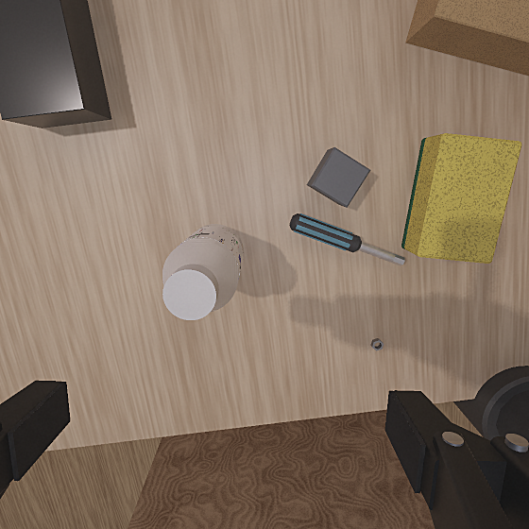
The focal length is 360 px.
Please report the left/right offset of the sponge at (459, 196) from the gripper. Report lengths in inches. 6.1 right
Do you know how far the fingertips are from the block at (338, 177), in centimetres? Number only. 20.4
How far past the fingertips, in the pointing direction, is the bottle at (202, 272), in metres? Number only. 0.093
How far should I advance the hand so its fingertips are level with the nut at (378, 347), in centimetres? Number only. 21.5
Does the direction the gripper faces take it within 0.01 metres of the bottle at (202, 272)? no
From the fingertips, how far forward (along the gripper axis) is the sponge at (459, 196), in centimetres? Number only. 17.7
